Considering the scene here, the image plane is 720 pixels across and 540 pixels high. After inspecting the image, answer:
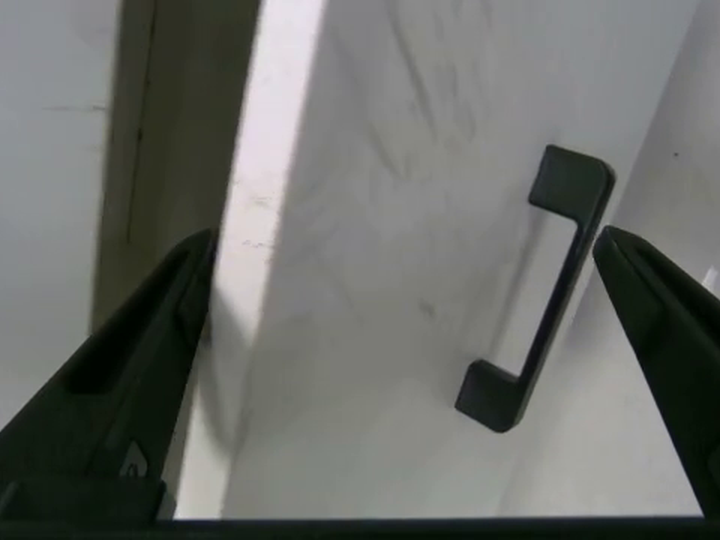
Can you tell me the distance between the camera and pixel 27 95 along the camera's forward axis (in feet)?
0.410

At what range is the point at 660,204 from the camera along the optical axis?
51.0 centimetres

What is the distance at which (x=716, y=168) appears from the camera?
478 mm

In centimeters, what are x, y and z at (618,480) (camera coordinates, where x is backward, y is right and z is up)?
(-54.2, 29.5, -24.1)

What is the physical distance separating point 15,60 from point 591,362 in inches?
23.03

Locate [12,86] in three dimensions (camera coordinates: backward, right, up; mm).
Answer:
(-122, -84, 45)

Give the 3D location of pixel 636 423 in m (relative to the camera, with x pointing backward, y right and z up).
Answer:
(-0.530, 0.308, -0.172)

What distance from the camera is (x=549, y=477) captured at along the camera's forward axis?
593 mm

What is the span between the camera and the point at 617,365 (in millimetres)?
541

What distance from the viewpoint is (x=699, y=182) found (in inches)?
19.16

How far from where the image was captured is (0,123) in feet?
0.404

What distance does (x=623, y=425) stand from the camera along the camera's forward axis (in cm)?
53.9

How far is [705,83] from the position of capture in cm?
48.1
